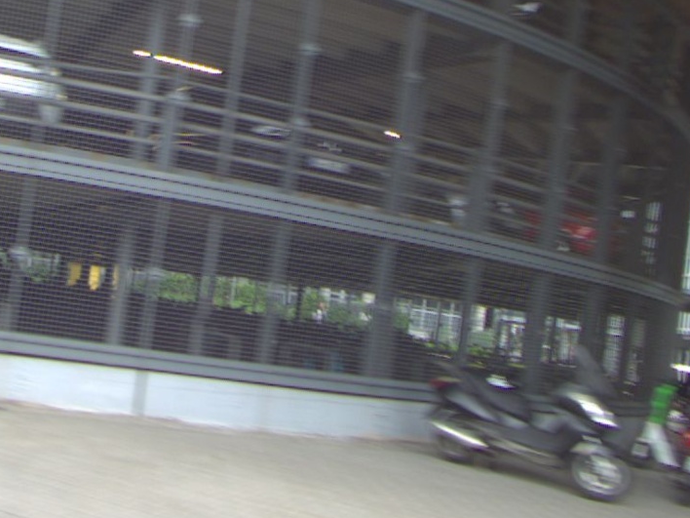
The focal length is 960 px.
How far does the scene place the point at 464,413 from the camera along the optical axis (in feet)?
33.9

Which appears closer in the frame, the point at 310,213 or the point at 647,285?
the point at 310,213

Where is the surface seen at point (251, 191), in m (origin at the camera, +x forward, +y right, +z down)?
(10.44, -1.02, -0.70)

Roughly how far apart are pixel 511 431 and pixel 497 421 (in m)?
0.15

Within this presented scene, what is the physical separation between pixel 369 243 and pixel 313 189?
146 cm

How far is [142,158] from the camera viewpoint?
11061 millimetres

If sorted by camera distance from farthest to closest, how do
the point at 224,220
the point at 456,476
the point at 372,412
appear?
the point at 224,220, the point at 372,412, the point at 456,476

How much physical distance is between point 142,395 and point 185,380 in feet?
1.69

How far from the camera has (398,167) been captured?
11520 mm

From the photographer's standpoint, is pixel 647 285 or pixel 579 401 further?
pixel 647 285

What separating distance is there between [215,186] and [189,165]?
15.7 inches

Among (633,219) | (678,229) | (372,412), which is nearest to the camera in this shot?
(372,412)

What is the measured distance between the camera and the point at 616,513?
9255 millimetres

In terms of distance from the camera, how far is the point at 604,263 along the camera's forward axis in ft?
47.5

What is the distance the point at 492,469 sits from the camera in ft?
34.9

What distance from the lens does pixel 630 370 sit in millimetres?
15633

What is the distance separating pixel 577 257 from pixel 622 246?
115 centimetres

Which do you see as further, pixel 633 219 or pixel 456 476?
pixel 633 219

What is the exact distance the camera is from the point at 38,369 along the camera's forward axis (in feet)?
30.6

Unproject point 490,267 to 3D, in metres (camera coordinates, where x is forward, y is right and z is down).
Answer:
(14.84, 2.02, 0.13)

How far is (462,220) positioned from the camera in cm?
1247

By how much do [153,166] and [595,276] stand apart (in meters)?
6.91

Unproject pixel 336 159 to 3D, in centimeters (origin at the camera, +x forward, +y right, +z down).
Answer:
(1122, -14, -109)
